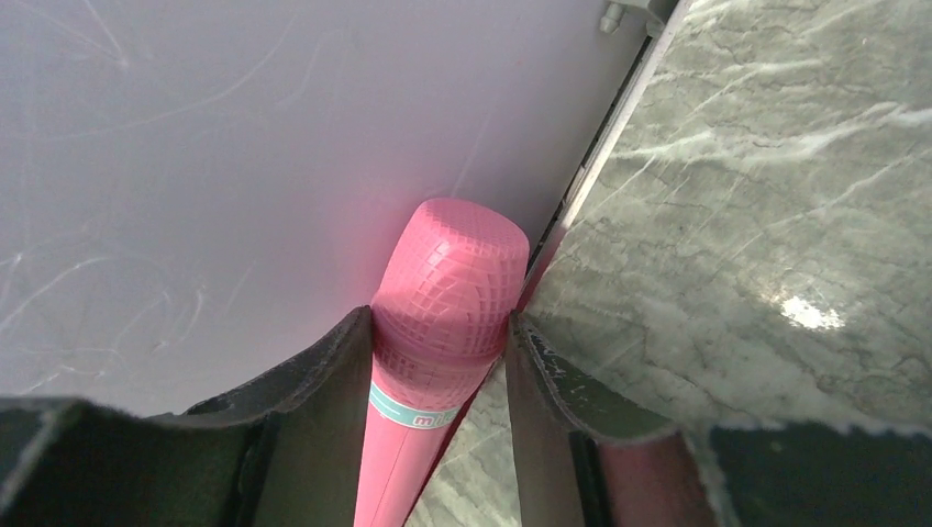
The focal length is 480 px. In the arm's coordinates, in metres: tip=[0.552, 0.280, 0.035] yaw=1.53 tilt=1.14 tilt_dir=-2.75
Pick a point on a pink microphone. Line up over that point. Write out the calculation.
Pink microphone: at (445, 298)
Going straight down, the gripper lands at: (445, 322)
Error right in the image: about 0.015 m
Error up in the image: about 0.008 m
Image right, in the arm's axes = (cos(yaw), sin(yaw)) = (cos(1.53), sin(1.53)) = (0.041, 0.999)
Image up, in the arm's axes = (-sin(yaw), cos(yaw)) = (-0.999, 0.041)
Move = error right * image right + error up * image up = 0.015 * (0.041, 0.999) + 0.008 * (-0.999, 0.041) = (-0.007, 0.015) m
Goal = tip + move = (0.552, 0.280) + (-0.007, 0.015) = (0.545, 0.295) m
Distance to move = sqrt((-0.007)^2 + 0.015^2) = 0.017 m
Already lined up (within 0.02 m)? 0.017 < 0.02, so yes
